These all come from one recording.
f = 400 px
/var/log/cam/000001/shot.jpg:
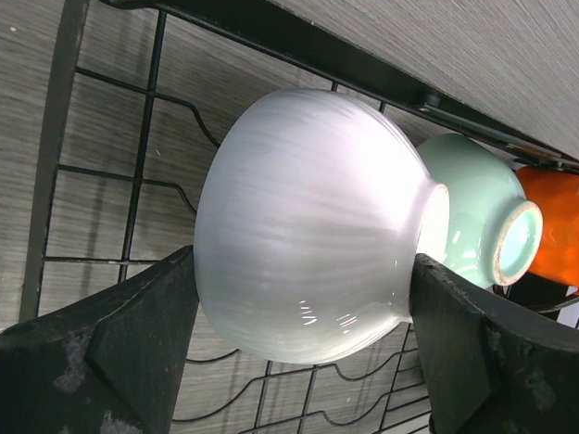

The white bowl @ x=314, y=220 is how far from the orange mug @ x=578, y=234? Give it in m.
Around 0.246 metres, point to point.

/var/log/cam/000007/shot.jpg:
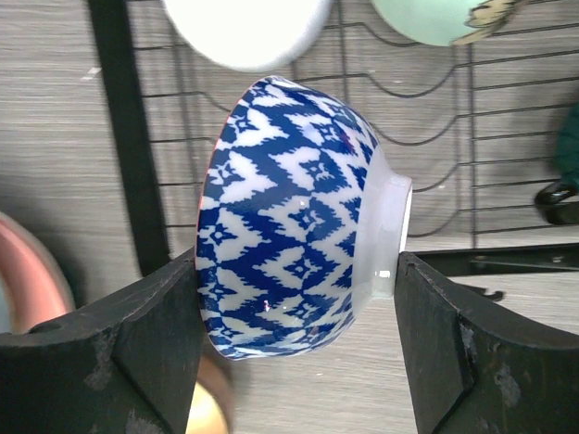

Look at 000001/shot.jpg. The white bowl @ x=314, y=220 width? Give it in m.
Probably around 0.076 metres.

